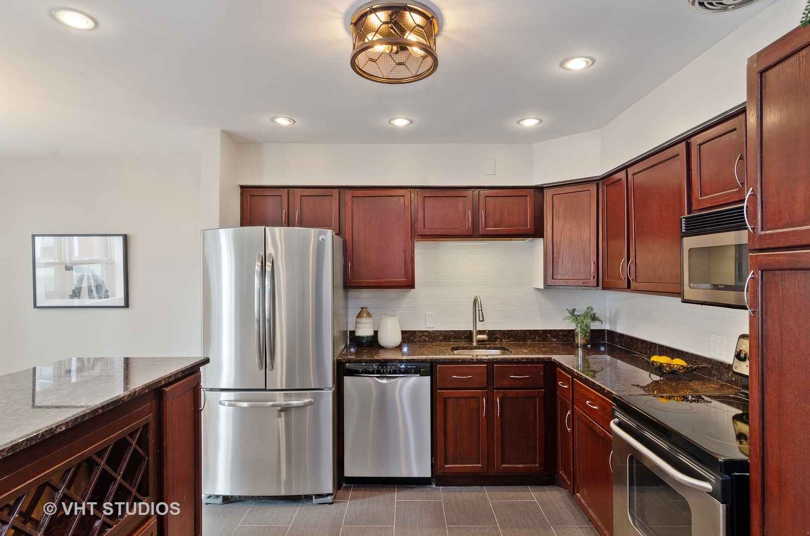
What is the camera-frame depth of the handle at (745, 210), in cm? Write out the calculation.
Opposite edges: (750, 187), (749, 232)
Actual size across the line of sight: about 13.0 cm
Size in pixels = sqrt((750 - 749)^2 + (232 - 187)^2) = 45 px
Focal length: about 430 px
Depth = focal length * actual size / size in pixels = 430 * 13.0 / 45 = 124.2 cm
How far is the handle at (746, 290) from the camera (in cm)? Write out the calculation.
Opposite edges: (751, 270), (750, 315)
Actual size across the line of sight: about 13.0 cm
Size in pixels = sqrt((751 - 750)^2 + (315 - 270)^2) = 45 px
Depth = focal length * actual size / size in pixels = 430 * 13.0 / 45 = 124.2 cm
